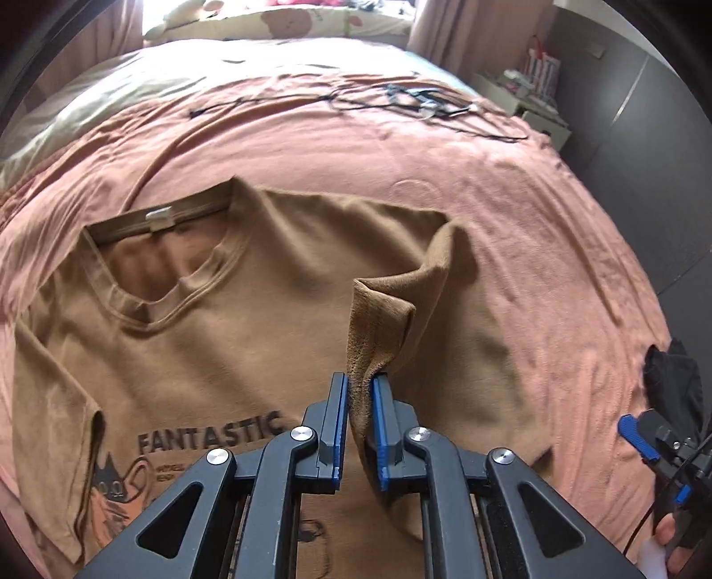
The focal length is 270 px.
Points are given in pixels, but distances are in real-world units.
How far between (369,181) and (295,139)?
0.114m

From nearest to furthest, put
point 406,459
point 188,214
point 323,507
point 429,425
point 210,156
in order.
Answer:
point 406,459, point 323,507, point 429,425, point 188,214, point 210,156

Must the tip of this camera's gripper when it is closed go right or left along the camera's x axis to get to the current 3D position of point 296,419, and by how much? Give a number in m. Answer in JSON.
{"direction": "left", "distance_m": 0.038}

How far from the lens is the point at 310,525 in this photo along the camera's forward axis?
0.129 m

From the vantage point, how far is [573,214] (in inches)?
11.25

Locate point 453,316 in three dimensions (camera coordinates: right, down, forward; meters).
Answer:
(0.073, 0.005, 0.200)

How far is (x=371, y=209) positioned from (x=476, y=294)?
11.5 centimetres

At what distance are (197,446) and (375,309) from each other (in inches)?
5.71

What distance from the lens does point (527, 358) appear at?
20.5 cm

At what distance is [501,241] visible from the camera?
251 mm

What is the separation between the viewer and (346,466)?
0.149 m

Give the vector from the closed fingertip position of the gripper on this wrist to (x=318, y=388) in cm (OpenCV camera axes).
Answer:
(-2.5, 1.5, 4.0)

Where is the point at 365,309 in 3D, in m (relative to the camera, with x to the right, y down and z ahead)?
(0.003, 0.000, 0.119)

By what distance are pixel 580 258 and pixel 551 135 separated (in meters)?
1.197

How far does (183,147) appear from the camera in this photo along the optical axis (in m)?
0.245

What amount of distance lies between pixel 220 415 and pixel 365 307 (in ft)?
0.397

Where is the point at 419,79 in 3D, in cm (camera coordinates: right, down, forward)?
(13.8, -51.6, 44.2)

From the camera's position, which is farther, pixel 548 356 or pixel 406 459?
pixel 548 356

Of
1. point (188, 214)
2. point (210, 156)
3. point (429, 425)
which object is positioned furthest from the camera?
point (210, 156)

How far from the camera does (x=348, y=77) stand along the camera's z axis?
412 mm

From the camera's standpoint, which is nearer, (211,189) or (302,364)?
(302,364)

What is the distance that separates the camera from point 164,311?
17.6 cm

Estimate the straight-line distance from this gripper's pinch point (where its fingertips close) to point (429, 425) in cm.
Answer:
7.0

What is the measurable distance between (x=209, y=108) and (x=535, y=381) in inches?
21.96

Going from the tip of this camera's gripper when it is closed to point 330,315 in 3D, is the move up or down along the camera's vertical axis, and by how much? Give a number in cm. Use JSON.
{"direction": "up", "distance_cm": 3.1}

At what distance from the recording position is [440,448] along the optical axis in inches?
2.73

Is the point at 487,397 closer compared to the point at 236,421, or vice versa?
the point at 236,421
